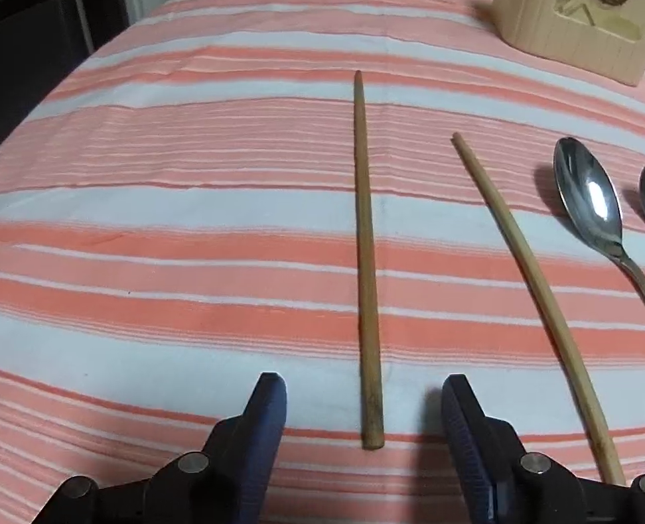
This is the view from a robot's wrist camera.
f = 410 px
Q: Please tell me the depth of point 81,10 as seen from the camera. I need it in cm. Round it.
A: In camera coordinates, point 81,10 has a depth of 59 centimeters.
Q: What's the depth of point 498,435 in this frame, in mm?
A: Measured from the camera, point 498,435 is 83 millimeters away.
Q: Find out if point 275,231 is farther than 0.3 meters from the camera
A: No
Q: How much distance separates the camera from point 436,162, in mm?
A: Point 436,162 appears at a camera distance of 199 millimeters.
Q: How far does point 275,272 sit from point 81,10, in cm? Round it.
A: Taking depth into account, point 81,10 and point 275,272 are 81 centimeters apart.
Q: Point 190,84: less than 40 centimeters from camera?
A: Yes
